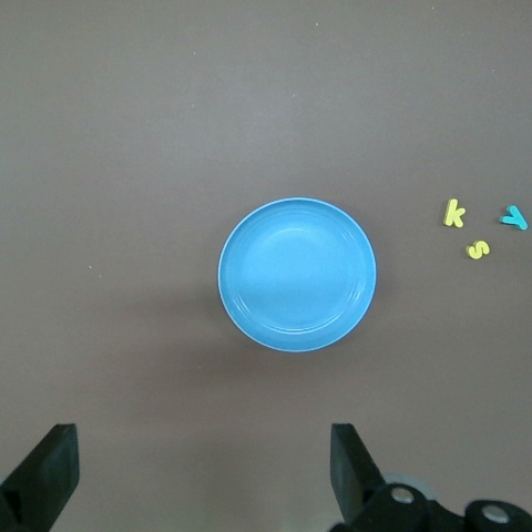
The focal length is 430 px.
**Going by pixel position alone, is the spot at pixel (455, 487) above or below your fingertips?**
Below.

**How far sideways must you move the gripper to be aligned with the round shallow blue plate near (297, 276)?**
Right by 93 mm.

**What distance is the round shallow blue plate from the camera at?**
Roughly 556 mm.

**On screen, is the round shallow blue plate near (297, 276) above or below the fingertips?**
Above.

